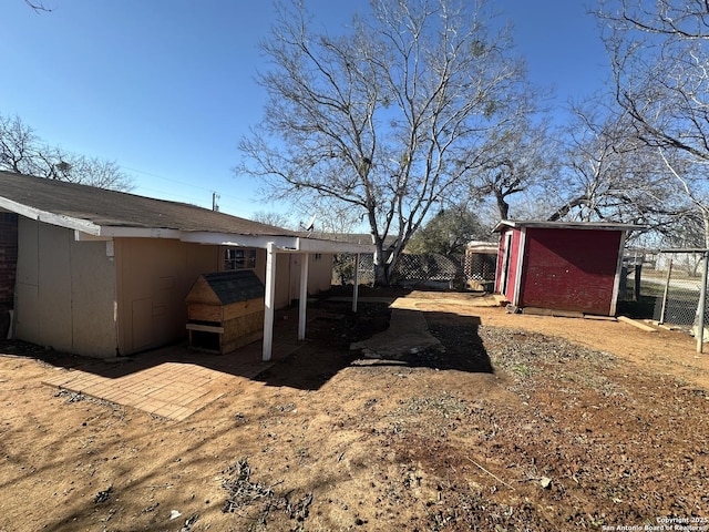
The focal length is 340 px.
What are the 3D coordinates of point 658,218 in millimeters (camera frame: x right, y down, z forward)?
(13910, -2154, 15562)

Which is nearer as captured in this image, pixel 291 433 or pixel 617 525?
pixel 617 525

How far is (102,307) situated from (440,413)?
5043 millimetres

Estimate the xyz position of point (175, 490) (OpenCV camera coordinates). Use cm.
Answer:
(-128, 160, 243)

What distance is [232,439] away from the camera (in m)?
3.14

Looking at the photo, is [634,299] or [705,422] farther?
[634,299]

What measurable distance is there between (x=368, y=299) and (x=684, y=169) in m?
11.1

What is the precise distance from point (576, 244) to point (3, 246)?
505 inches

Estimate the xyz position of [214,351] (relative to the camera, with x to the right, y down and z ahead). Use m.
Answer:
(-2.33, 1.43, 5.66)

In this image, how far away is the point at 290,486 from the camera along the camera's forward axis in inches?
97.4

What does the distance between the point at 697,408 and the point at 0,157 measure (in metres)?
31.8

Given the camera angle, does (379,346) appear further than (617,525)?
Yes

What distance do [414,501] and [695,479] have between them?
2241 mm

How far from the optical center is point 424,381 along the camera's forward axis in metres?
4.60

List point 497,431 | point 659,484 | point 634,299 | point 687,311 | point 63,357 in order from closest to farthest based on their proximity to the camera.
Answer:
point 659,484 → point 497,431 → point 63,357 → point 687,311 → point 634,299

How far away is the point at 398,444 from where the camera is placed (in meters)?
2.99

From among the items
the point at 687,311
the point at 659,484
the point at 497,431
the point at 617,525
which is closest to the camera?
the point at 617,525

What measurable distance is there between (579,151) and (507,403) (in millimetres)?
17472

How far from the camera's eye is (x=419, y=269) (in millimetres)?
18375

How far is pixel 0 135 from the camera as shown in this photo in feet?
67.2

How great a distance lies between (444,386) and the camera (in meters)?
4.44

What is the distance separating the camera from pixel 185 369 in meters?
4.94

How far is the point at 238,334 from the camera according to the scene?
19.7 ft
